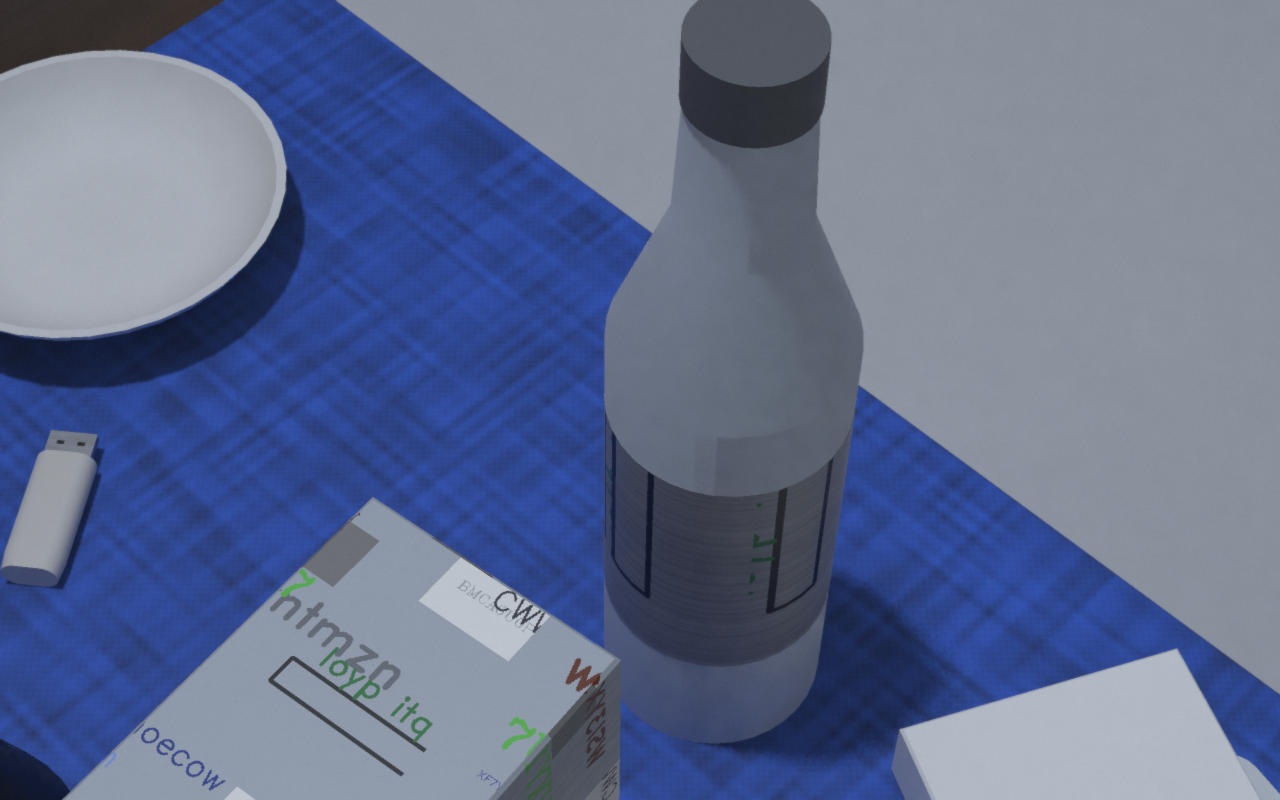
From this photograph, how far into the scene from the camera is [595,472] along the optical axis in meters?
0.67

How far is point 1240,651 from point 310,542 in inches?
44.55

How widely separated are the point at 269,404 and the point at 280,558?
5.7cm

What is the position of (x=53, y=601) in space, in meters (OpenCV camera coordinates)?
(-0.166, 0.057, 0.636)

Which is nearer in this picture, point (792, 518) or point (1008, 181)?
point (792, 518)

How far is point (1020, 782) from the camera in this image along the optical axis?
0.58 meters

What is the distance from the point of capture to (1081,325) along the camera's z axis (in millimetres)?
1827

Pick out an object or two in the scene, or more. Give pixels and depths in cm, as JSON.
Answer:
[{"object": "plug", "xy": [51, 510], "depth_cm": 64.3}]

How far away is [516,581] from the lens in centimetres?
64.2

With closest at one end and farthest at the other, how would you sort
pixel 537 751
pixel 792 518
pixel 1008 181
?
1. pixel 537 751
2. pixel 792 518
3. pixel 1008 181

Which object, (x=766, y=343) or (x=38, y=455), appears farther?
(x=38, y=455)

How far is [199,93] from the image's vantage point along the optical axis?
0.73 m

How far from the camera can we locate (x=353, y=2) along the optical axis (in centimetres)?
205.3

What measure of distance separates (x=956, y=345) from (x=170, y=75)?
115.2cm

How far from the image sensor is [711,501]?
0.52 metres

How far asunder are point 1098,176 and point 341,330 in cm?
133.5

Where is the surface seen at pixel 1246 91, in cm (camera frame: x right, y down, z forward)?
(53.8, -27.4, 199.7)

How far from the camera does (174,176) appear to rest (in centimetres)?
73.3
